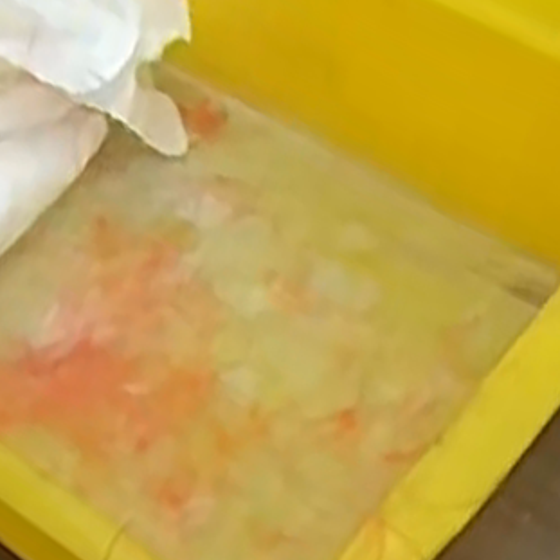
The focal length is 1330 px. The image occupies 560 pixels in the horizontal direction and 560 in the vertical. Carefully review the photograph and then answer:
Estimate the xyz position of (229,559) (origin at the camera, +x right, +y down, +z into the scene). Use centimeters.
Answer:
(-1.2, 6.9, 32.8)

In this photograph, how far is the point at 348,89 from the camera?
390mm

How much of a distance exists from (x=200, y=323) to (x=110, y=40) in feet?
0.271

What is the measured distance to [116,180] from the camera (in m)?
0.394

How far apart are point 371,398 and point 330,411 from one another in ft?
0.040

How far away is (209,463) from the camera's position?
1.124 ft

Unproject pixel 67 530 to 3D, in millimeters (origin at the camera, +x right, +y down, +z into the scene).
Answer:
(-41, 49, 256)

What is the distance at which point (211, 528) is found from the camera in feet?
1.089

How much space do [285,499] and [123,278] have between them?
8.1 centimetres

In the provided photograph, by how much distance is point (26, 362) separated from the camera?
355 mm

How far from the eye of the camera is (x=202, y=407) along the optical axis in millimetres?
352

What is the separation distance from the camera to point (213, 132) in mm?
412

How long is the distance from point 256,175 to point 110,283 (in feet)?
0.190

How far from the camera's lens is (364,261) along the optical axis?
0.381m

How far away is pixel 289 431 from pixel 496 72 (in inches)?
4.20

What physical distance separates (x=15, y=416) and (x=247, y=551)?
7.2cm

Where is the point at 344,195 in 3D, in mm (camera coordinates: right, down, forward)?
(18, -24, 393)

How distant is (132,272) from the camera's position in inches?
14.78
